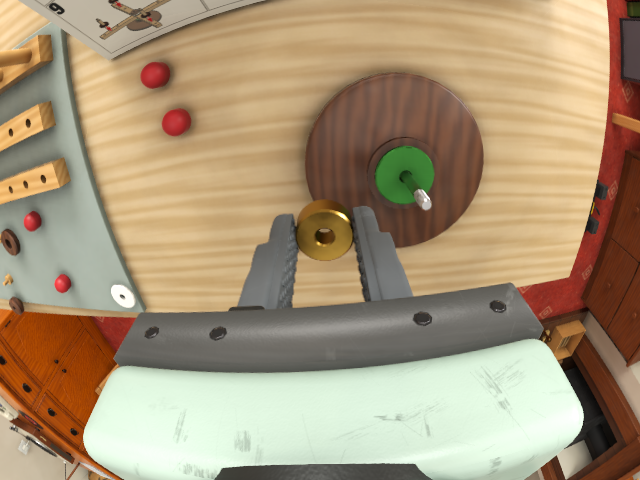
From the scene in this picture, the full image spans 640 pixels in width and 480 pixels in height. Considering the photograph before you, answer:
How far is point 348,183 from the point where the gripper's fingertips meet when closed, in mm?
94

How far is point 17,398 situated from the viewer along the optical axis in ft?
2.73

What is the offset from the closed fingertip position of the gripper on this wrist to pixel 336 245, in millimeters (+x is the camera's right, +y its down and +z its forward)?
(6, 10, -7)

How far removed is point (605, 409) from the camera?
111.6 cm

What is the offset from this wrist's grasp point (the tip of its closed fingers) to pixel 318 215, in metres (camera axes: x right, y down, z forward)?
(-0.003, -0.005, -0.016)

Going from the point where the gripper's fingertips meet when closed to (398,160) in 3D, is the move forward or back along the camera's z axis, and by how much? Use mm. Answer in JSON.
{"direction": "forward", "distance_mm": 59}

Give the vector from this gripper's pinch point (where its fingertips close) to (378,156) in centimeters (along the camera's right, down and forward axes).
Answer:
(4.2, -5.7, 6.3)

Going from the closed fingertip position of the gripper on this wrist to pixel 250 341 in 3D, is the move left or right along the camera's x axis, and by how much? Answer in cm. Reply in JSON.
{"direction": "left", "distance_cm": 1.9}

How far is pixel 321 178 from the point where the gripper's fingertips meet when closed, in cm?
9.6

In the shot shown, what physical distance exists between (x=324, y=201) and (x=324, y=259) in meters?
0.03

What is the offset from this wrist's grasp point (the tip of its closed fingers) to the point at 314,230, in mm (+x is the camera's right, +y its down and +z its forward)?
(-5, 2, -12)

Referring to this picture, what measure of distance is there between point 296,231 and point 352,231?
0.091ft

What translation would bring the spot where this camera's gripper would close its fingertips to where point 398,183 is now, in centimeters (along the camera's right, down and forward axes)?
(5.9, -3.7, 6.8)

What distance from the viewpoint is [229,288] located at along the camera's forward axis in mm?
338

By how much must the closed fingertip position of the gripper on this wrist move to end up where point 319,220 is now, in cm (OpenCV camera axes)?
(-0.3, -0.2, -1.4)

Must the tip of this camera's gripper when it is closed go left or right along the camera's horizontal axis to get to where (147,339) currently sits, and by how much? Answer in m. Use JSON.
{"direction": "left", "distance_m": 0.049}

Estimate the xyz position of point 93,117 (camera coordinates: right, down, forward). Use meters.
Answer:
(-0.229, -0.124, 0.235)

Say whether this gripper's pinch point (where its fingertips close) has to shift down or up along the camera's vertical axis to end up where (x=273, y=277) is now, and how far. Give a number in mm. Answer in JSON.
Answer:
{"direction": "down", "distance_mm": 21}

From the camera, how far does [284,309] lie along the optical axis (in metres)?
0.08
